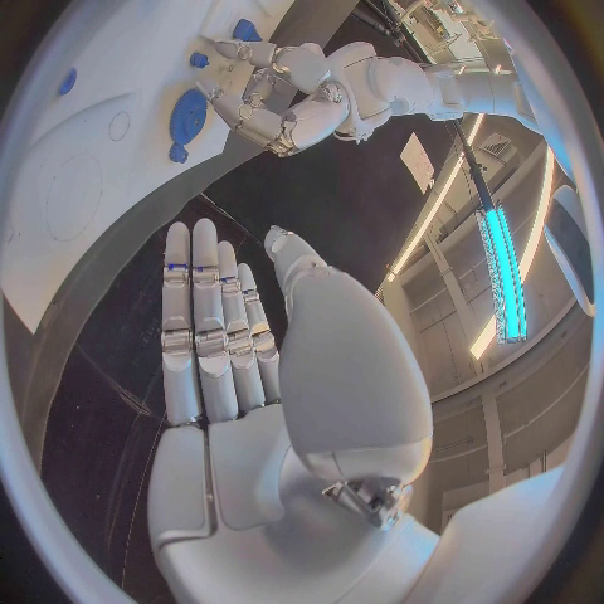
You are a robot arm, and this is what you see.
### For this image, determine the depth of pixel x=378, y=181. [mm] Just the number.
850

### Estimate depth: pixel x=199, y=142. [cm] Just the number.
20

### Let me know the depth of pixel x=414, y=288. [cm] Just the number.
269

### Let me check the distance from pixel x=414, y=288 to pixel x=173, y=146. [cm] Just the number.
346

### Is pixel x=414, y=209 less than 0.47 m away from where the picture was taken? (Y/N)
N.

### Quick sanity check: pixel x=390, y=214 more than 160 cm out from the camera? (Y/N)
N.

